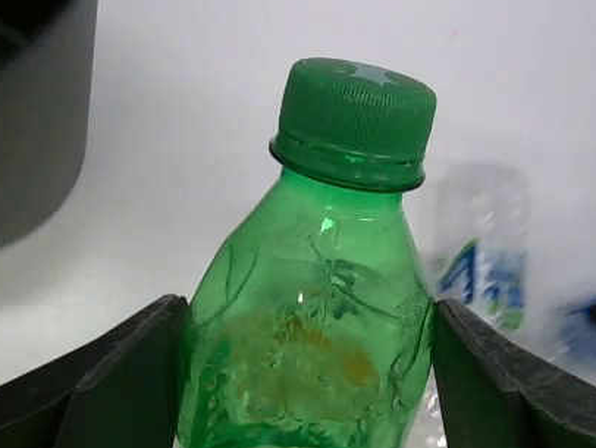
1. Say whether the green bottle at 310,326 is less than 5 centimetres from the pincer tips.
Yes
